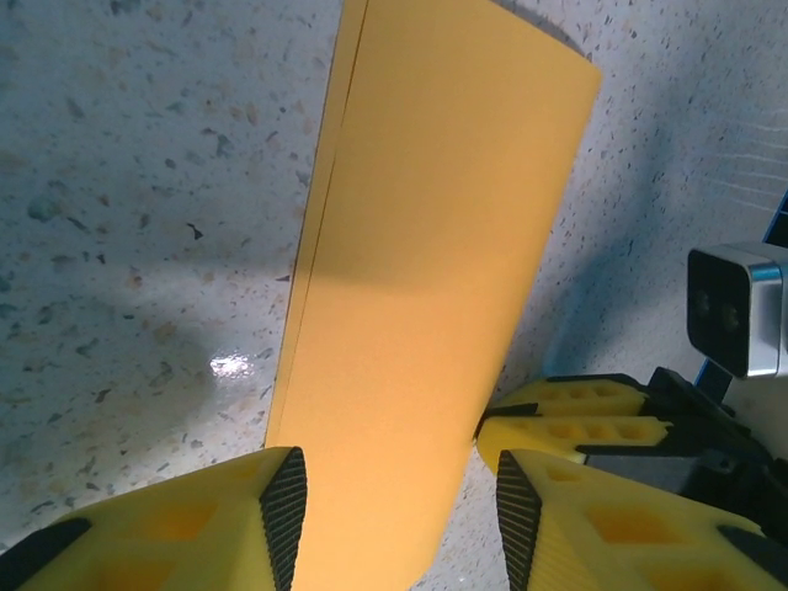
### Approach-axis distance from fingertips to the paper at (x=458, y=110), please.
0.055 m

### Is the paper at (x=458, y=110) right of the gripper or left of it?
right

